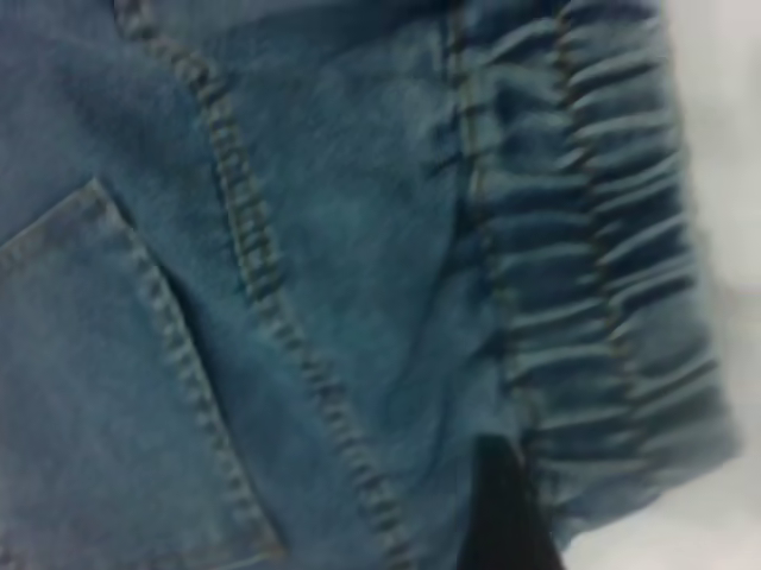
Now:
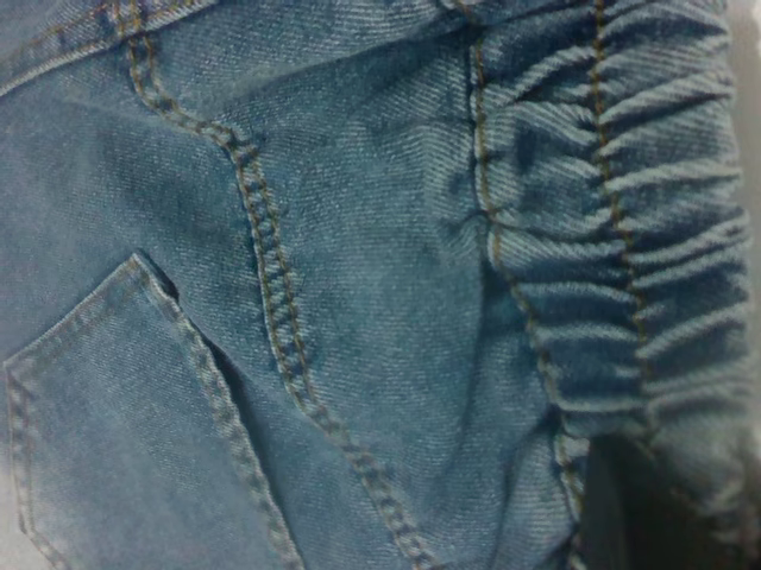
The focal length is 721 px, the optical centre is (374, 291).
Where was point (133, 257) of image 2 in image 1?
[90, 184]
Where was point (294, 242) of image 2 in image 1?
[265, 176]
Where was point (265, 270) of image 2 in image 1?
[234, 201]
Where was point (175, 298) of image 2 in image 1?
[133, 227]
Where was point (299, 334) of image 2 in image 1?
[270, 258]
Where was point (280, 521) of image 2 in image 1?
[225, 442]
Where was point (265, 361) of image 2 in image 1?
[233, 284]
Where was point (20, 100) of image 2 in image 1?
out of view
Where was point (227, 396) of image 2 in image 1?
[180, 322]
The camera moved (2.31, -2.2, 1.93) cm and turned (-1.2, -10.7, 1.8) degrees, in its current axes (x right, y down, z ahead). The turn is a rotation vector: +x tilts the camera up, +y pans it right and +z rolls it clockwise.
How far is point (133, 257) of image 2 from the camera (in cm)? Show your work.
Match in image 1: (90, 184)
Lens distortion: small
Corrected for the turn = (90, 184) rotated by (1.2, 10.7, -1.8) degrees = (233, 181)
Parallax in x = 233 - 133 = 100 px
Pixels from centre = 233 - 374 = -141 px
Depth = (focal length × move right - pixels from centre × move ahead) / parallax = (721 × 2.31 - (-141) × 1.93) / 100 = (1665.51 - (-272.13)) / 100 = 1937.64 / 100 = 19.4 cm
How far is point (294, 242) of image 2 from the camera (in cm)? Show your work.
Match in image 1: (265, 176)
Lens distortion: small
Corrected for the turn = (265, 176) rotated by (1.2, 10.7, -1.8) degrees = (397, 163)
Parallax in x = 397 - 294 = 103 px
Pixels from centre = 397 - 374 = 23 px
Depth = (focal length × move right - pixels from centre × move ahead) / parallax = (721 × 2.31 - 23 × 1.93) / 103 = (1665.51 - 44.39) / 103 = 1621.12 / 103 = 15.7 cm
